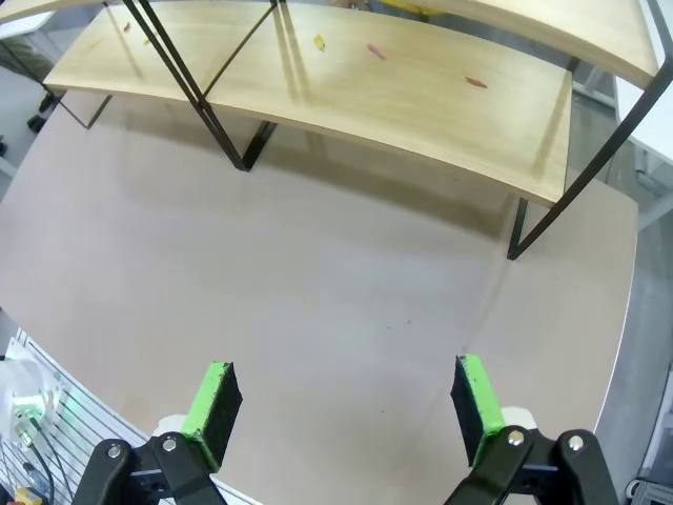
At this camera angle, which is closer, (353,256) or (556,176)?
(556,176)

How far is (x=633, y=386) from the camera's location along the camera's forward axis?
3.609 ft

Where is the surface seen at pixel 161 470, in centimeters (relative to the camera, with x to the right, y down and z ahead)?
(-4.5, 5.4, 8.0)

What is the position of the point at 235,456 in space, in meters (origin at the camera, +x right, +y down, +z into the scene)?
(-0.130, 0.250, 0.432)

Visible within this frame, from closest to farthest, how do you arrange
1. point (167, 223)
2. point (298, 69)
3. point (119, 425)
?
point (298, 69)
point (167, 223)
point (119, 425)

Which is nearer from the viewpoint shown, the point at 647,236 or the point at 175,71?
the point at 175,71

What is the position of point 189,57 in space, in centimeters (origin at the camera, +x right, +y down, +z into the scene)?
(-19.3, -26.9, 42.6)

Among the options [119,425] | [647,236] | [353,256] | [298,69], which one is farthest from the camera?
[647,236]

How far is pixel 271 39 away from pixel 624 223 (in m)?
0.56

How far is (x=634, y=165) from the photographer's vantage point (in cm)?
127.3

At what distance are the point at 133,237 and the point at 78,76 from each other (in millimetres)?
291

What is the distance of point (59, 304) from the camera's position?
0.52 m

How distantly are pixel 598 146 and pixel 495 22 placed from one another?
1576 mm

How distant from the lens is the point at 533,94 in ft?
1.13

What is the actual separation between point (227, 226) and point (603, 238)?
54.2cm

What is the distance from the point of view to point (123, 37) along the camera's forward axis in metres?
0.47

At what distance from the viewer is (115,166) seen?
0.59 m

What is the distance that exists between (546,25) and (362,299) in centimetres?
37.0

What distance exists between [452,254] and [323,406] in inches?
9.89

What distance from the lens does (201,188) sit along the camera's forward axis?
54.6cm

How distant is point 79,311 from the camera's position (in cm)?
51.5

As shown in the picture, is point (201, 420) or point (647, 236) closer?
point (201, 420)

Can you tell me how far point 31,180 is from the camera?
2.035 feet
